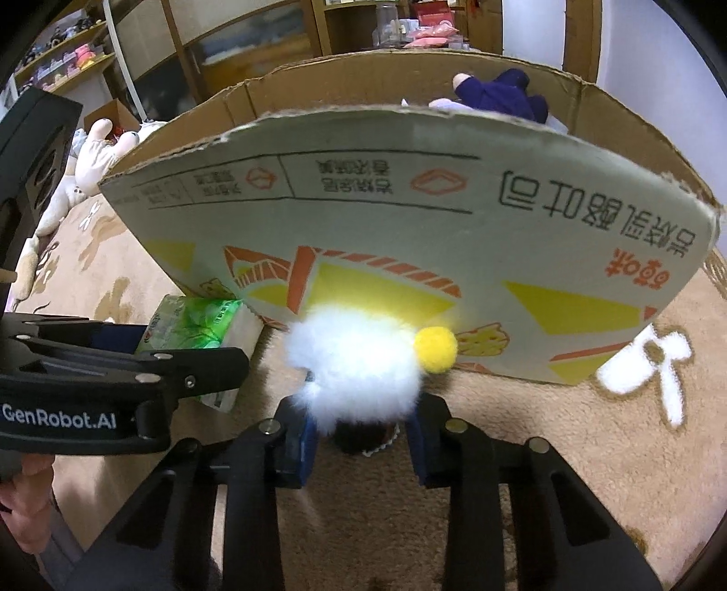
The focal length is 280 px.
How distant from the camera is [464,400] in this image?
113 mm

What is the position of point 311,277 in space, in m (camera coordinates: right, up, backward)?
(-0.017, 0.008, -0.091)

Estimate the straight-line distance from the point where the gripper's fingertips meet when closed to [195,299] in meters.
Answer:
0.097

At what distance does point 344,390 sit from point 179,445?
5.5 cm

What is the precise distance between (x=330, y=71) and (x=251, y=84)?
0.065m

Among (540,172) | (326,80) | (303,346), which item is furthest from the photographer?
(326,80)

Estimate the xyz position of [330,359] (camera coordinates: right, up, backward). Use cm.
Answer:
(-1.0, -1.8, -8.3)

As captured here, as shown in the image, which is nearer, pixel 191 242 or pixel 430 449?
pixel 430 449

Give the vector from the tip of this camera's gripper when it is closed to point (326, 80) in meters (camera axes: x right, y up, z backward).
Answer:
(-0.025, 0.184, -0.014)

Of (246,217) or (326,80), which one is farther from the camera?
(326,80)

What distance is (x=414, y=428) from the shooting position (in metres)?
0.080

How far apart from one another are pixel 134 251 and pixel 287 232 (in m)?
0.279

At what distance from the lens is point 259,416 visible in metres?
0.121

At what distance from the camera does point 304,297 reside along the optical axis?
0.340 feet

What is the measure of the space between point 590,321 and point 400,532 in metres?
0.103

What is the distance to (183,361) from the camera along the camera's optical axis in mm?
82

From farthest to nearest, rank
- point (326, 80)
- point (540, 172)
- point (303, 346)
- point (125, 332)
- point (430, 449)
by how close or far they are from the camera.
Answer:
point (326, 80)
point (125, 332)
point (303, 346)
point (430, 449)
point (540, 172)

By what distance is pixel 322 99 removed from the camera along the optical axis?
0.514 feet

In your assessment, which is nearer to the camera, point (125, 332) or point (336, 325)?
point (336, 325)

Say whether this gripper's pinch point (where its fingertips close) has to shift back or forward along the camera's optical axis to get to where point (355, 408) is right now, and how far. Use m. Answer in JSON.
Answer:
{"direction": "back", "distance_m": 0.050}

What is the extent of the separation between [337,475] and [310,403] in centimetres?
4.5

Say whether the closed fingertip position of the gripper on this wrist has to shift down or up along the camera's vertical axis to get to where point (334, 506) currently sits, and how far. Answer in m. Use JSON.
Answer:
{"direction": "down", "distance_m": 0.048}

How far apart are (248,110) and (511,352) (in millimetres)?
231

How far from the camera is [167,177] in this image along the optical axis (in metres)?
0.065

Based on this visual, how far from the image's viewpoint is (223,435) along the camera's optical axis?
0.382ft

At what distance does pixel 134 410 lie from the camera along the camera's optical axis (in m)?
0.048

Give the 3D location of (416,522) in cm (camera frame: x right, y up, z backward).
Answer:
(2.2, -8.9, -8.6)
